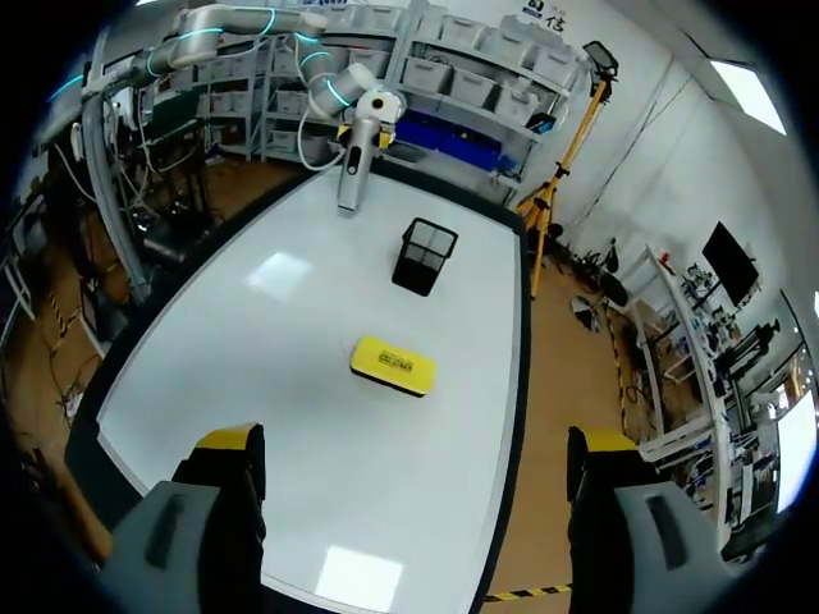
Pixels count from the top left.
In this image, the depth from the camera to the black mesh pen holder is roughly 44.8 cm.
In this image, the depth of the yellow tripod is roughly 180.2 cm.
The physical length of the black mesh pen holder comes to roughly 12.0 cm.
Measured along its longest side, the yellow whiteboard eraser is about 11.0 cm.
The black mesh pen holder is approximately 6.9 cm in width.
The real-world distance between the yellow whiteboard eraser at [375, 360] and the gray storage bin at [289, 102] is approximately 251.7 cm.
